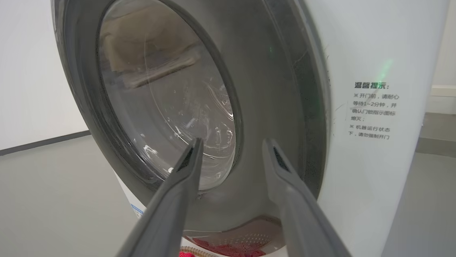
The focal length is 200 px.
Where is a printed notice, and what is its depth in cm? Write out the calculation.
Position in the image: (373, 103)
Endpoints: (369, 138), (376, 82)
Apparent size = √((376 − 369)² + (138 − 82)²) = 56 px
Physical size ≈ 4.9 cm
Depth = focal length × physical size / apparent size = 200 × 4.9 / 56 = 17.5 cm
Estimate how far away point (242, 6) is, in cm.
14.9
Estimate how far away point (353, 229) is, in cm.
21.9
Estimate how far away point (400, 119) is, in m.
0.154
